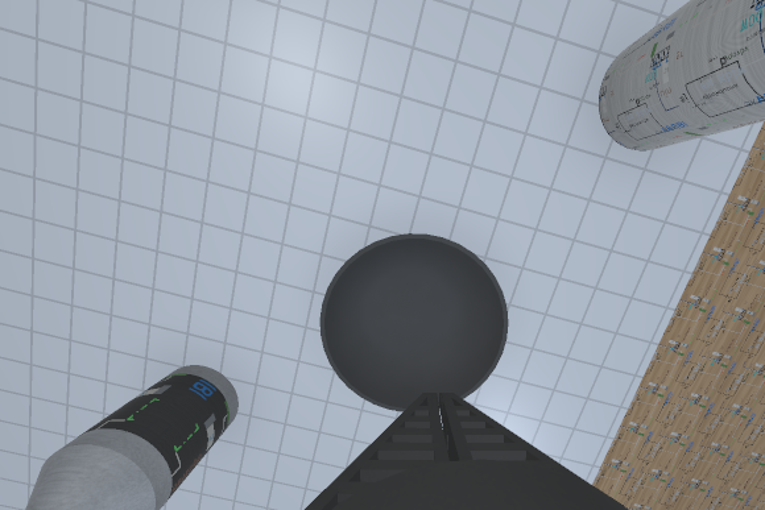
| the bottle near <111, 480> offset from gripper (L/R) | left 158 mm |
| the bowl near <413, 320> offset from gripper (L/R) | left 8 mm |
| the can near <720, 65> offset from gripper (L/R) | right 114 mm |
